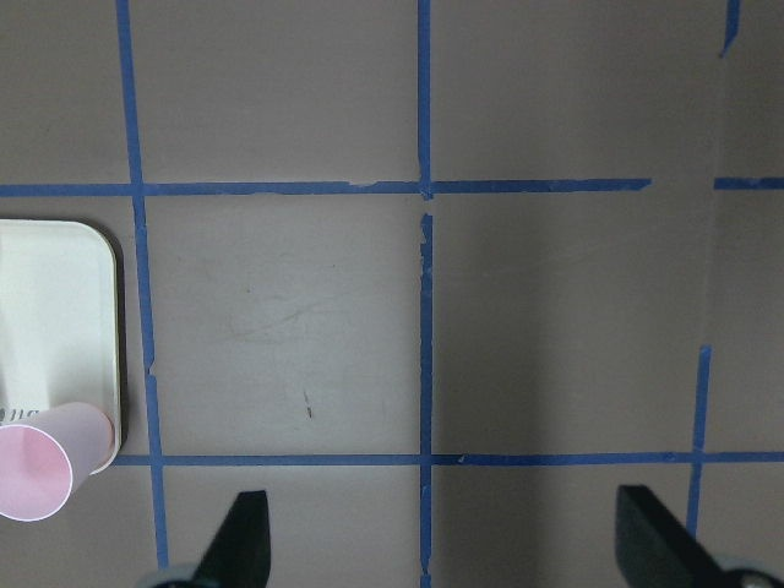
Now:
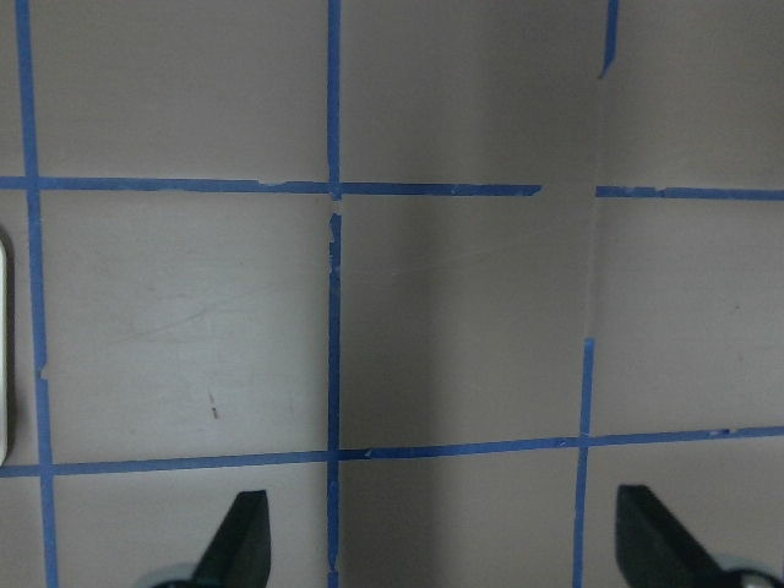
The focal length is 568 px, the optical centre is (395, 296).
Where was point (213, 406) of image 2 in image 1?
[308, 405]
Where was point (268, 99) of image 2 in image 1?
[360, 99]
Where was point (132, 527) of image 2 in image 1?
hidden
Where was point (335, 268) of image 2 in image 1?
[426, 270]
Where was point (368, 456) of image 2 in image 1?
[461, 462]
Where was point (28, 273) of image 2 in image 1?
[138, 277]
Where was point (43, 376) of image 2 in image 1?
[152, 373]
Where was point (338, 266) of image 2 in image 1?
[430, 267]
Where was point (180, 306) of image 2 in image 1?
[275, 308]
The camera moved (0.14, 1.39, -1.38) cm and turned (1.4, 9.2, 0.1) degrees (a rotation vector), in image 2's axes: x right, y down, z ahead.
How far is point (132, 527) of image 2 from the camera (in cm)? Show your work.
In image 1: hidden, so can't triangulate
Estimated depth: about 49.5 cm
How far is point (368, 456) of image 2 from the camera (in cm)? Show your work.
In image 1: (461, 462)
Lens distortion: small
Without the rotation = (461, 462) rotated by (-1.4, -9.2, -0.1) degrees = (370, 476)
Disparity in y = 476 - 456 = 20 px
Pixels from centre = 476 - 296 = 180 px
Depth = (focal length * move down - pixels from centre * move ahead) / disparity = (568 * 1.39 - 180 * (-1.38)) / 20 = (789.52 - (-248.4)) / 20 = 1037.92 / 20 = 51.9 cm
